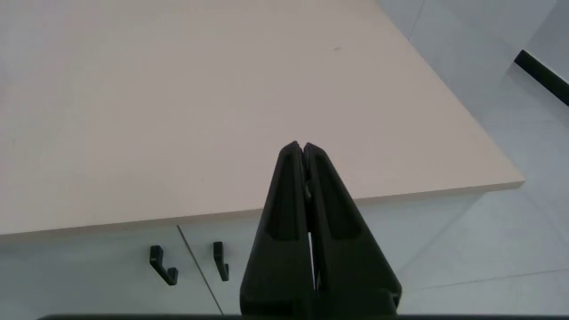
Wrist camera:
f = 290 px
[request] Measure the spot at (118, 52) to the spot at (156, 305), straight line. Give it in m.
[reply] 0.492 meters
[request] From this vantage point, how far off is the spot at (199, 153), in m?
[reply] 0.363 meters
[request] distance from camera to the spot at (118, 52), in m?
[reply] 0.484 meters
[request] How much distance separates the camera from the spot at (395, 193), in m?
[reply] 0.338 meters
[request] hey which is further back, the spot at (318, 24) or the spot at (508, 102)
[reply] the spot at (508, 102)
